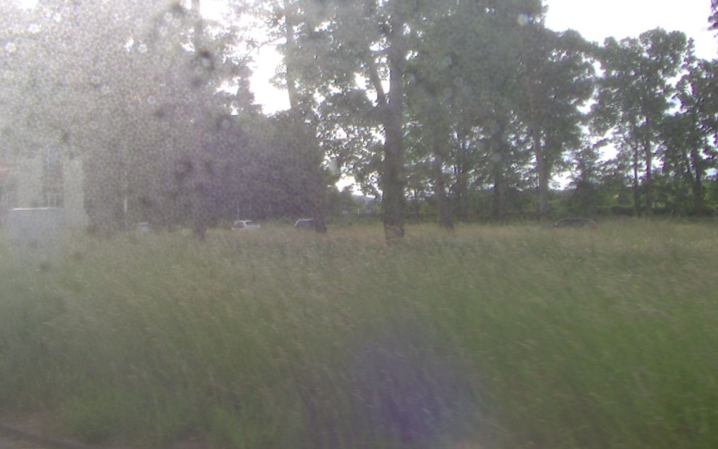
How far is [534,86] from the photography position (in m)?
49.6

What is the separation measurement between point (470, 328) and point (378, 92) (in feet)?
51.6

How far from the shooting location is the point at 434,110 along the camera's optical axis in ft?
66.1

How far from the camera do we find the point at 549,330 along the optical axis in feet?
12.5

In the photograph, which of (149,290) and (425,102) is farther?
(425,102)

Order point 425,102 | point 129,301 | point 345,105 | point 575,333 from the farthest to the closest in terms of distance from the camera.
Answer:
point 425,102 > point 345,105 > point 129,301 > point 575,333

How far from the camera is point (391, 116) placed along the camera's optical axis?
63.4ft

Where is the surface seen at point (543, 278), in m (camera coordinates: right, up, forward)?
(1.10, -0.31, 4.18)

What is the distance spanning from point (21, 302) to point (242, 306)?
1890mm

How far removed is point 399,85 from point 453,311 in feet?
51.6

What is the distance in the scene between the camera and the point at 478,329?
425 cm

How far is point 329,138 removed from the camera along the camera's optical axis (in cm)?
1969

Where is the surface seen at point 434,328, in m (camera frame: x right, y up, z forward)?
(0.48, -0.65, 4.41)

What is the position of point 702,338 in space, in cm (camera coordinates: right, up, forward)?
(183, -59, 383)

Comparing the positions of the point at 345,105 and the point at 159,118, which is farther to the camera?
the point at 159,118

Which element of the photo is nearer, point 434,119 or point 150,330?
point 150,330

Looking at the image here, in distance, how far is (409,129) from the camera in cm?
2178

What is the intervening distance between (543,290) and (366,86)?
15.4 m

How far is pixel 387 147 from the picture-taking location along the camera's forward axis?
1942 cm

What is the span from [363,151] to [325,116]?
262 cm

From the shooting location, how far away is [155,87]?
27.1 m

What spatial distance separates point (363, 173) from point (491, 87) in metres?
4.85

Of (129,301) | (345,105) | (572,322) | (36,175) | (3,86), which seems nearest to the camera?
(572,322)
